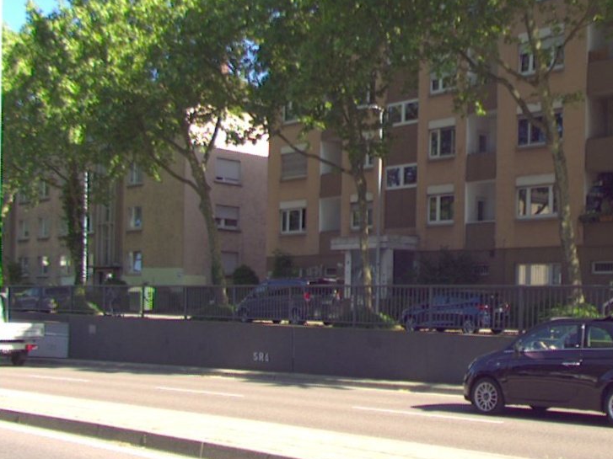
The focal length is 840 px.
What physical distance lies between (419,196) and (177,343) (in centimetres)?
1494

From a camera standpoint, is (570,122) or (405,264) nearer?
(570,122)

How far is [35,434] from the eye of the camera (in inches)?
397

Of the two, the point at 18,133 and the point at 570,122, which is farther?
the point at 18,133

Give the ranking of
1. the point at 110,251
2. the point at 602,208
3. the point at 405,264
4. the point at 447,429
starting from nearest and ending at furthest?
the point at 447,429 < the point at 602,208 < the point at 405,264 < the point at 110,251

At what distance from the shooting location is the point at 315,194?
136 ft

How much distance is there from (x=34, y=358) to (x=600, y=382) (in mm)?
21362

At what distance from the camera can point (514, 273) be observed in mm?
32172

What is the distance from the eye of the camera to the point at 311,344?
20.5 m

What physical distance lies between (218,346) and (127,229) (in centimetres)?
3343

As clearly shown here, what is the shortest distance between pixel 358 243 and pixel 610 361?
83.3 ft

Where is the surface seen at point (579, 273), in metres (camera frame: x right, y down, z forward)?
(8.16, 1.25, 24.28)

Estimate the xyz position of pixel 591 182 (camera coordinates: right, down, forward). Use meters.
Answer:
(10.60, -1.74, 30.39)

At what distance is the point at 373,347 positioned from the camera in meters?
19.0

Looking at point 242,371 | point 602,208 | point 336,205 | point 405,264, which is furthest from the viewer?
point 336,205

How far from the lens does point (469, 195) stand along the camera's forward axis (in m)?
34.6

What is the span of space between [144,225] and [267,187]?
7.88m

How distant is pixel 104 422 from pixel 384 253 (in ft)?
84.8

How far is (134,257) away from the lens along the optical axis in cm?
5492

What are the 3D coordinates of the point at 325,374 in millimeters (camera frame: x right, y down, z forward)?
(490, 3368, 20036)

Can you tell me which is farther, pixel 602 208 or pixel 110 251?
pixel 110 251

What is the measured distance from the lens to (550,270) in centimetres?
3103

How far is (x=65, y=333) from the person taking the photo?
1198 inches
